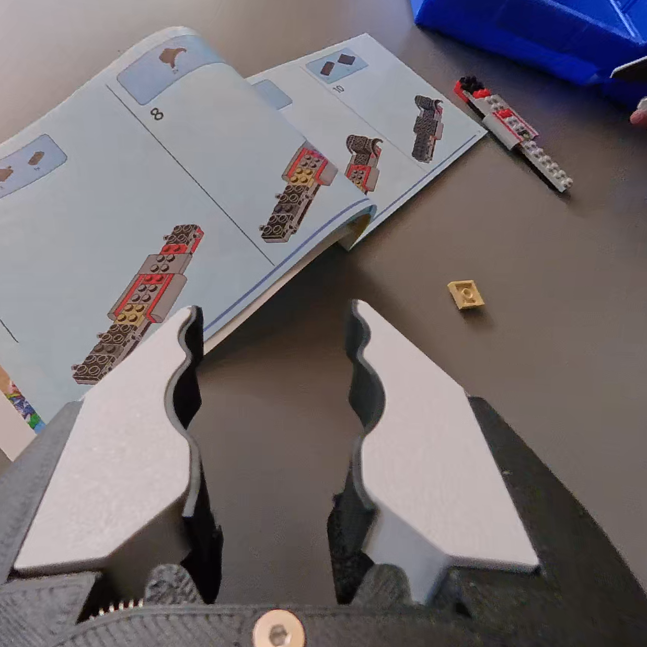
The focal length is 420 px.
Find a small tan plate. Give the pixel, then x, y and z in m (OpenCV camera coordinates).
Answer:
(465, 294), at (0.077, -0.015, 0.247)

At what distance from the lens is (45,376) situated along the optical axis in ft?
0.459

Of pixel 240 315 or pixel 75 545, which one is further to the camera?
pixel 240 315

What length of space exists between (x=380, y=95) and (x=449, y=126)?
5.7cm

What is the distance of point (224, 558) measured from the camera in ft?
0.442

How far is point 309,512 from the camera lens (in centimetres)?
15.4

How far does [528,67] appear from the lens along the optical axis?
44.9 centimetres

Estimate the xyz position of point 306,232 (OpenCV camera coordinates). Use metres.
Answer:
(-0.009, -0.037, 0.180)

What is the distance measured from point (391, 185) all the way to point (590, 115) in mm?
296

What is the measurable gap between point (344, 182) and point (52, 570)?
181 millimetres

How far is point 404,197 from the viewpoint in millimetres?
271

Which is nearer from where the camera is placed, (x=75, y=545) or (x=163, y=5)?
(x=75, y=545)

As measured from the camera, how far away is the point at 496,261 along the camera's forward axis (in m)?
0.277

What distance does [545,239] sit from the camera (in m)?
0.311

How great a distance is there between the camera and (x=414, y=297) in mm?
234

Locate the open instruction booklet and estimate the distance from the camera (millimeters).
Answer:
[128, 200], 177 millimeters

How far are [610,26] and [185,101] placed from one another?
1.326 ft

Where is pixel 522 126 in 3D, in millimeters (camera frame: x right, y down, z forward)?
(150, -150, 358)
